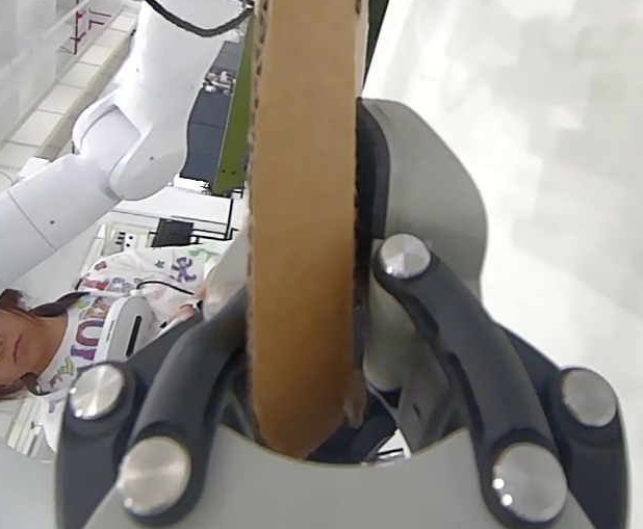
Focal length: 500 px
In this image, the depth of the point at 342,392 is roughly 9.1 cm.
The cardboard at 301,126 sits 8.1 cm from the camera.
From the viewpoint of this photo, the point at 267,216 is 8.2 cm away.
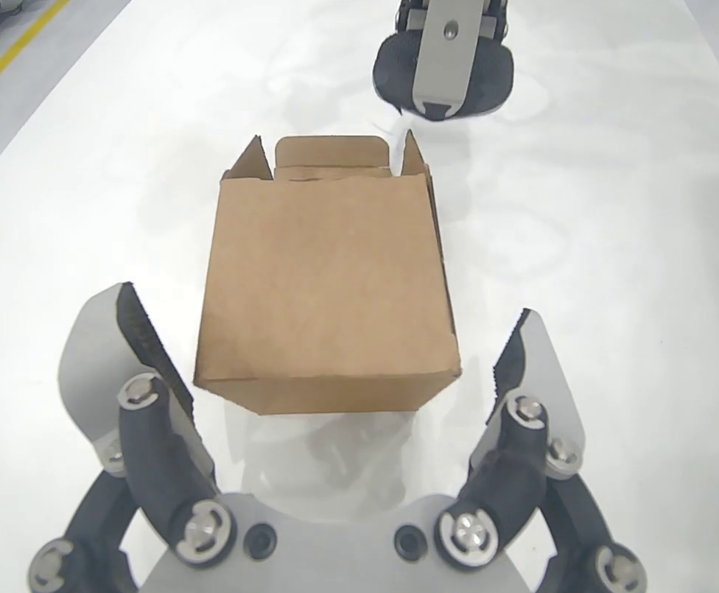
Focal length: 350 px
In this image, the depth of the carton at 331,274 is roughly 11.3 cm.
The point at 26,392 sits 17.2 cm from the camera.
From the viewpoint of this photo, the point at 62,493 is 15.2 cm away.
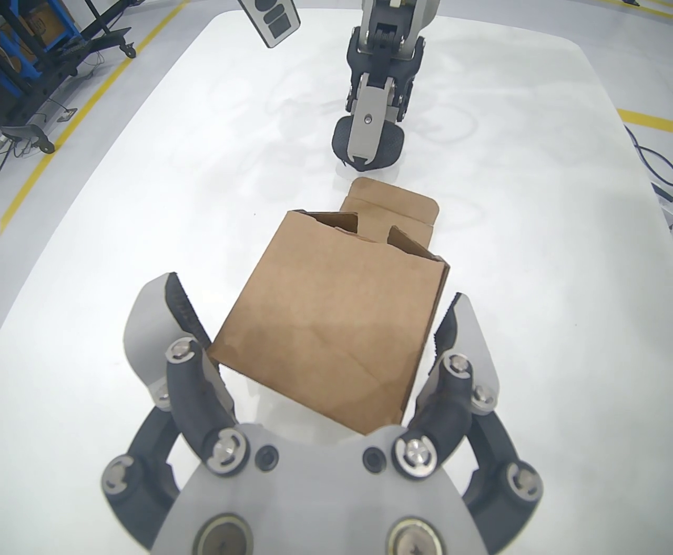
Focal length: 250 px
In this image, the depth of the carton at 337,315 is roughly 10.3 cm.
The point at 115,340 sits 18.8 cm from the camera.
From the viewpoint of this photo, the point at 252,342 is 9.9 cm away.
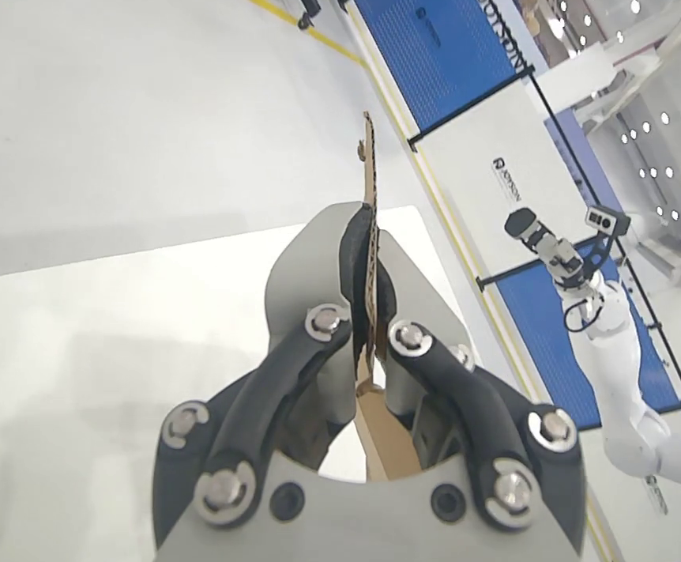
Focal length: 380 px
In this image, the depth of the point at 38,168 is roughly 86.2 cm.
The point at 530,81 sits 266.8 cm from the camera.
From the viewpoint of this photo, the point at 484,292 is 329.8 cm away.
